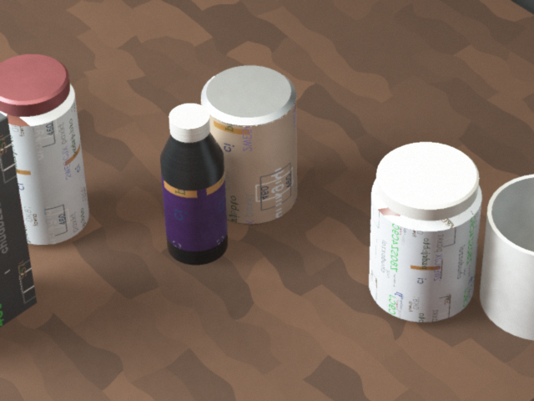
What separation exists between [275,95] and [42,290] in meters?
0.235

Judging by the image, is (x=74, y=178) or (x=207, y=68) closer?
(x=74, y=178)

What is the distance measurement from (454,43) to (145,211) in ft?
1.147

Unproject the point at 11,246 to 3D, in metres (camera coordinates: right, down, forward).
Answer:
(-0.187, 0.033, 1.215)

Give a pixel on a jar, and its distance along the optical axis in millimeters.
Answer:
(425, 231), 1178 millimeters

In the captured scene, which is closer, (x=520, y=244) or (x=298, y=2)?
(x=520, y=244)

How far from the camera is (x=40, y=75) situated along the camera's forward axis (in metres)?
1.242

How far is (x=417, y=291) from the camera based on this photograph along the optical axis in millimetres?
1218

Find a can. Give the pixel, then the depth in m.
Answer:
(254, 140), 1.268 m

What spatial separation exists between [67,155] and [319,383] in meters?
0.260

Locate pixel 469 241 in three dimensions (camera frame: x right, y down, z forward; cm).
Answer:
(14.7, 2.9, 120.2)

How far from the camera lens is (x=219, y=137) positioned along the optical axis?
50.21 inches

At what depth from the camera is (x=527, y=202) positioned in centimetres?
125.5

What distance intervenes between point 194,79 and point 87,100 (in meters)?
0.098

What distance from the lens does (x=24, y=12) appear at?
61.35 inches

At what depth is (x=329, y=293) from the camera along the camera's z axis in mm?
1272

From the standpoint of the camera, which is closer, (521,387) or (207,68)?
(521,387)

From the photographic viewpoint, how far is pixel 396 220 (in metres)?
1.184

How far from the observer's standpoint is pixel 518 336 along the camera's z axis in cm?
123.4
